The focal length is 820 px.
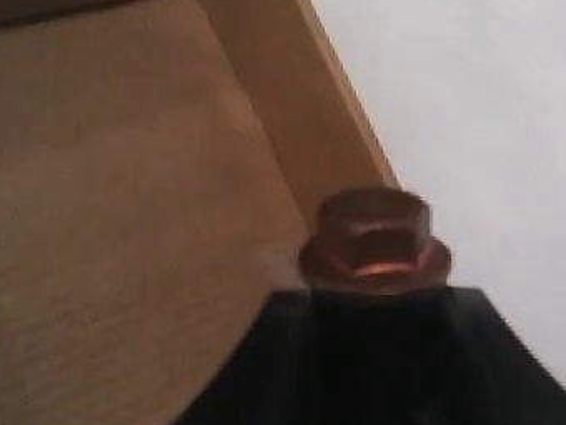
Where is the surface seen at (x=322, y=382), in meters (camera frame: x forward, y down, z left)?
(0.110, 0.022, -0.005)

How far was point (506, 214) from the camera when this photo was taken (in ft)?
0.785

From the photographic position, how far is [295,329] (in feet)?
0.338

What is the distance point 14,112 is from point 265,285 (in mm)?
76

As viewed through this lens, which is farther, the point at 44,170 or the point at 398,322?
the point at 44,170

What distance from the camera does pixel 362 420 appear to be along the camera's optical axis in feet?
0.358

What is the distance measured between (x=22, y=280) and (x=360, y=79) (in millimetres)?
104

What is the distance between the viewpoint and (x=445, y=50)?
0.248 m

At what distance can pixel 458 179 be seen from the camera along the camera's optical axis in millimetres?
238

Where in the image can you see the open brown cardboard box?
(303, 79)

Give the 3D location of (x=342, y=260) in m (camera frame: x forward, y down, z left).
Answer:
(0.106, 0.006, -0.008)

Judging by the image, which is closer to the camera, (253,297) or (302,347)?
(302,347)

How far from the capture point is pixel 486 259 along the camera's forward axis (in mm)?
233

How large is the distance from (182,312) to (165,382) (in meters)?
0.017

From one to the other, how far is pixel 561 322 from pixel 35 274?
142 millimetres

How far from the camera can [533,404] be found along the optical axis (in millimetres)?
84

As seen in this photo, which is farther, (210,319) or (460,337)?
(210,319)

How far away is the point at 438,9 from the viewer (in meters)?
0.252
